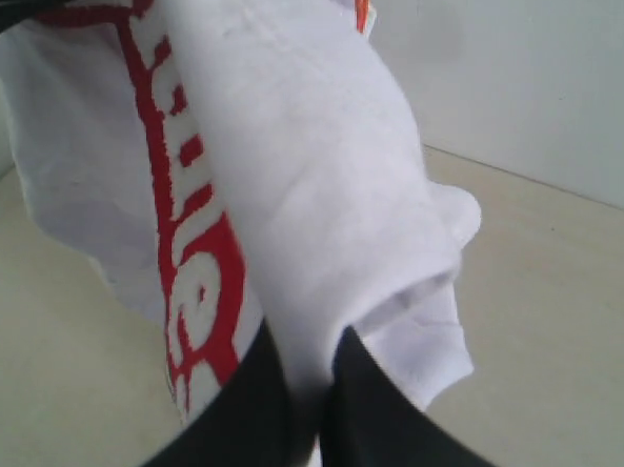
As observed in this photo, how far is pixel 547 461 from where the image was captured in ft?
1.354

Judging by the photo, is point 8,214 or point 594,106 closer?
point 594,106

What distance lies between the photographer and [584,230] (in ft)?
1.716

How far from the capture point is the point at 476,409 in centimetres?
44.4

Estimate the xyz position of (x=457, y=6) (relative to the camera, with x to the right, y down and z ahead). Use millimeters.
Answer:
(125, -196, 445)

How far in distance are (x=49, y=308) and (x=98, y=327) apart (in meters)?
0.072

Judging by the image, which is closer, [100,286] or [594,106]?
[594,106]

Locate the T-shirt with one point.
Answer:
(307, 194)

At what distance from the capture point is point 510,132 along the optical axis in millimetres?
524

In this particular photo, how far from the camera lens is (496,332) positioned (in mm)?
479

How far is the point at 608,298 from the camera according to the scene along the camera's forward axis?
47.8cm

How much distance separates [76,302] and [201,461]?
57.4 centimetres

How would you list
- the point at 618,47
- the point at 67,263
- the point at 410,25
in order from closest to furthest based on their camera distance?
the point at 618,47 → the point at 410,25 → the point at 67,263

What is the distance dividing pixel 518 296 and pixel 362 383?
0.451 metres

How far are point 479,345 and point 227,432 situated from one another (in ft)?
1.444

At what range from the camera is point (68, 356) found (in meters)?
0.542

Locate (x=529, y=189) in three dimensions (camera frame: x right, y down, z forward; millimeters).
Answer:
(234, -47, 564)

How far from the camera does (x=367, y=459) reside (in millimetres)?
66
